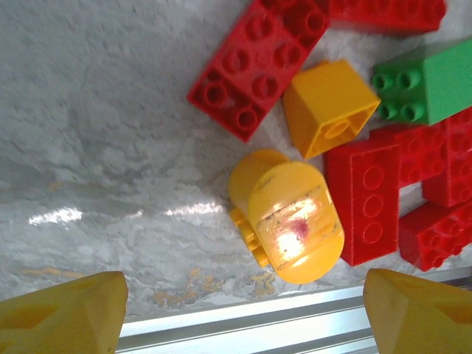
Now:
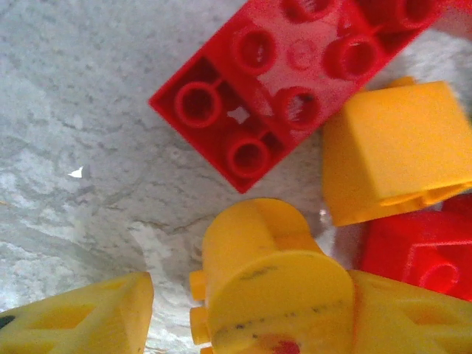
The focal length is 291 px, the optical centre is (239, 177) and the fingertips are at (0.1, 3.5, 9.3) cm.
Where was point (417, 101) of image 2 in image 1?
[331, 72]
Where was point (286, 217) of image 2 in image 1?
[273, 157]
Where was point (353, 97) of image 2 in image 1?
[295, 76]
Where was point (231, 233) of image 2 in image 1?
[245, 170]
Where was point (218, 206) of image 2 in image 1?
[229, 162]
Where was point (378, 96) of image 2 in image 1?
[309, 72]
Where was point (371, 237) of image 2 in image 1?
[328, 163]
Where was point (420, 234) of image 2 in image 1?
[354, 150]
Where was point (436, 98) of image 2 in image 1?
[341, 68]
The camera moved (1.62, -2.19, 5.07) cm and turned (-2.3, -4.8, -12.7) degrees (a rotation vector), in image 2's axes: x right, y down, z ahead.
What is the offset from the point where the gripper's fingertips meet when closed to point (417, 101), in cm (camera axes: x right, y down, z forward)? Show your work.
Same point in image 1: (331, 72)
Lens distortion: small
Without the rotation = (331, 72) rotated by (2.3, 4.8, 12.7) degrees = (384, 82)
Disparity in x = 384 − 417 = -33 px
Pixels from centre = 384 − 239 = 145 px
Depth = (focal length × move right − pixels from centre × move ahead) / disparity = (291 × 1.62 − 145 × 5.07) / (-33) = (471.42 − 735.15) / (-33) = -263.73 / (-33) = 8.0 cm
Right of the camera = (x − centre x) × depth / focal length = (417 − 239) × 8.0 / 291 = 4.9 cm
Down from the camera = (y − centre y) × depth / focal length = (101 − 177) × 8.0 / 291 = -2.1 cm
Offset = (right, down, depth) − fingertips = (4.9, -2.1, 8.0) − (0.1, 3.5, 9.3) = (4.8, -5.6, -1.3) cm
Between the fingers? no
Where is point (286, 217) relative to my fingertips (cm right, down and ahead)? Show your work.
Same point in image 1: (273, 157)
Lens distortion: small
Without the rotation = (273, 157) rotated by (2.3, 4.8, 12.7) degrees = (303, 156)
Disparity in y = 156 − 217 = -61 px
Pixels from centre = 156 − 177 = -21 px
Depth = (focal length × move down − pixels from centre × move ahead) / disparity = (291 × (-2.19) − (-21) × 5.07) / (-61) = (-637.29 − (-106.47)) / (-61) = -530.82 / (-61) = 8.7 cm
Right of the camera = (x − centre x) × depth / focal length = (286 − 239) × 8.7 / 291 = 1.4 cm
Down from the camera = (y − centre y) × depth / focal length = (217 − 177) × 8.7 / 291 = 1.2 cm
Offset = (right, down, depth) − fingertips = (1.4, 1.2, 8.7) − (0.1, 3.5, 9.3) = (1.3, -2.3, -0.6) cm
Between the fingers? no
